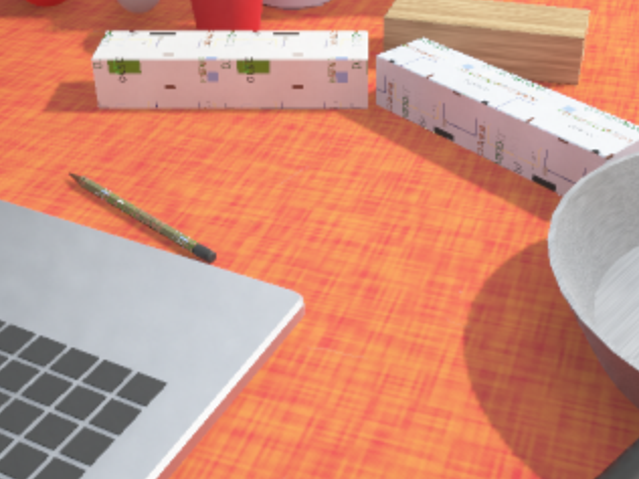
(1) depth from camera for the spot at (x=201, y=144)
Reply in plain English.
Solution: Around 65.0 centimetres.
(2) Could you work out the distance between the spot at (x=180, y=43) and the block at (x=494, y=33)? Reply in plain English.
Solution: Best guess: 22.5 centimetres.
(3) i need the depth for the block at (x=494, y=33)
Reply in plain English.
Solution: It's 70.9 centimetres away.
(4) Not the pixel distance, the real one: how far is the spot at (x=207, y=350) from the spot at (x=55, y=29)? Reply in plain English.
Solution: 45.1 centimetres
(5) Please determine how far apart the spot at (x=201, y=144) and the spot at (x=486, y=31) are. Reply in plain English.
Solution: Somewhere around 22.6 centimetres.
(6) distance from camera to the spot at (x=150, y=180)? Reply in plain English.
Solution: About 61.3 centimetres from the camera.
